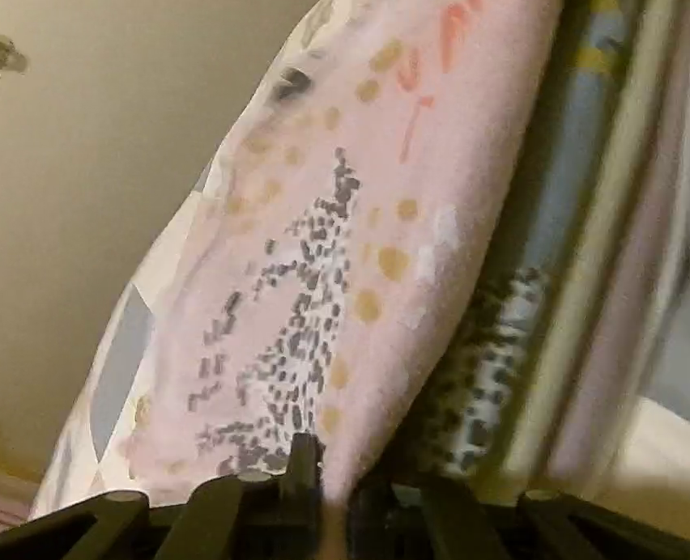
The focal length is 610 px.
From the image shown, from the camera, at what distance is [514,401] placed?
0.114 metres

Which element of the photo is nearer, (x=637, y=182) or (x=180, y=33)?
(x=637, y=182)

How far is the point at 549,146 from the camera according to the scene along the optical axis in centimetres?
12.0

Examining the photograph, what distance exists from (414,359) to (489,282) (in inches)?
0.87

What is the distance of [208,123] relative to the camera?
143.9 cm

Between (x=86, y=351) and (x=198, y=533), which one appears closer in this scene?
(x=198, y=533)

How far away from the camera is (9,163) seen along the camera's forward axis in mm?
1353

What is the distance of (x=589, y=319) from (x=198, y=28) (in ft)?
4.599

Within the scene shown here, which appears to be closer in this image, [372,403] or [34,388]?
[372,403]

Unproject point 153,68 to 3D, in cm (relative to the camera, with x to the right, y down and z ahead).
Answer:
(-45.5, -51.1, 133.4)

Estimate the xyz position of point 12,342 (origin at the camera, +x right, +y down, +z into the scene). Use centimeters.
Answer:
(-98.7, 17.8, 159.2)

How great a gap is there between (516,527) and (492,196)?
65 millimetres

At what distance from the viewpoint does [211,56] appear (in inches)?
53.31

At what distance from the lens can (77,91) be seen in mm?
1314

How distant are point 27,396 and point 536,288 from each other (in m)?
1.918

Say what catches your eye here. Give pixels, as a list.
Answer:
- pink patterned garment (377, 243)

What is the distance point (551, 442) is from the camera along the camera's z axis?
0.113m

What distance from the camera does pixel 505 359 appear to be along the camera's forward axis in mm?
115
